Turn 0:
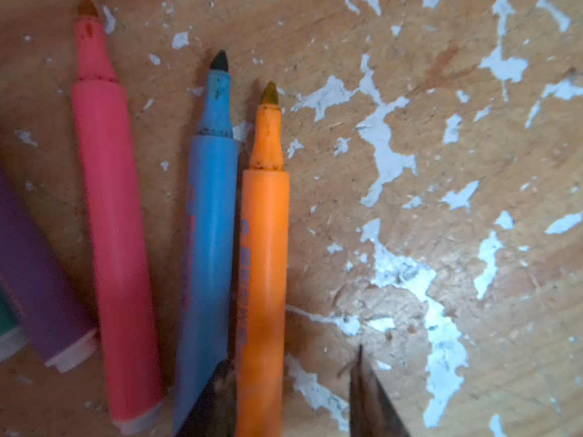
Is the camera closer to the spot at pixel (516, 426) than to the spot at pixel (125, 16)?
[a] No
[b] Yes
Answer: [a] No
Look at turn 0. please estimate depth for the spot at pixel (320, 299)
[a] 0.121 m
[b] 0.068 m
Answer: [a] 0.121 m
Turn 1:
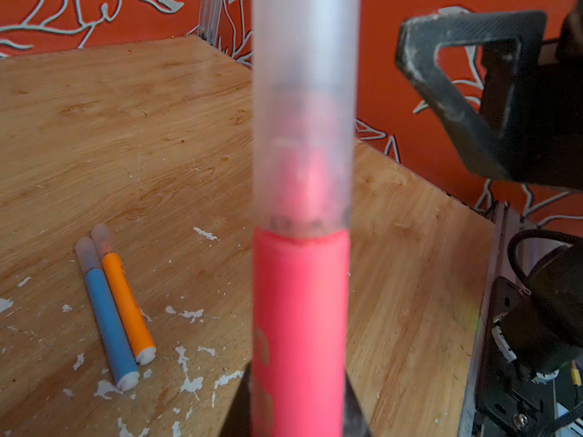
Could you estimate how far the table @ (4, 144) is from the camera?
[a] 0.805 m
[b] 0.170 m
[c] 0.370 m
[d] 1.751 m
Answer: [c] 0.370 m
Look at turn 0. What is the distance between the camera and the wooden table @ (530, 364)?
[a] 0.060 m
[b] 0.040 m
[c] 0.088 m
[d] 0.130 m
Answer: [d] 0.130 m
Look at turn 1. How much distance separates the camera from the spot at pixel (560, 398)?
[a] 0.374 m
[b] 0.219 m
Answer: [a] 0.374 m
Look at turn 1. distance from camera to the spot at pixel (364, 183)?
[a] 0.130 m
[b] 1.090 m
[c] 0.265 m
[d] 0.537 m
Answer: [d] 0.537 m
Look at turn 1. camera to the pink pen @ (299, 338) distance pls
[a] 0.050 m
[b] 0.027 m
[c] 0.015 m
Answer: [a] 0.050 m
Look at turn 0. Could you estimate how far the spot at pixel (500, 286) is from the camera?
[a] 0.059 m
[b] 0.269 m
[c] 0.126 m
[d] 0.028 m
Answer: [c] 0.126 m
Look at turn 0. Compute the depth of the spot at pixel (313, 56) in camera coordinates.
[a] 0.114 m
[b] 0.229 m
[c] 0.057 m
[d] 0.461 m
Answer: [a] 0.114 m
